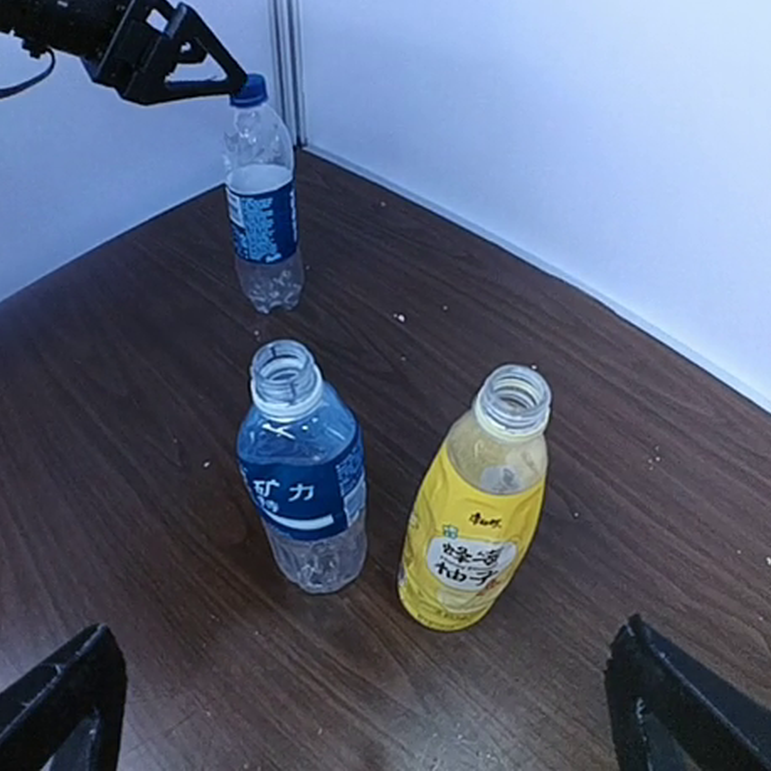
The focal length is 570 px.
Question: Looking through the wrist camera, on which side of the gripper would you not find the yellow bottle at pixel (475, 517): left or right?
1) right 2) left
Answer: 2

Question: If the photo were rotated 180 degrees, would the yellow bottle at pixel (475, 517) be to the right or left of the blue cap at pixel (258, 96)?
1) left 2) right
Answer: 1

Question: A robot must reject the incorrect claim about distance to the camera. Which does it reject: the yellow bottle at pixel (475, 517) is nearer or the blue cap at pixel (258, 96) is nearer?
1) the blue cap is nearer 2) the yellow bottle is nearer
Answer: 1

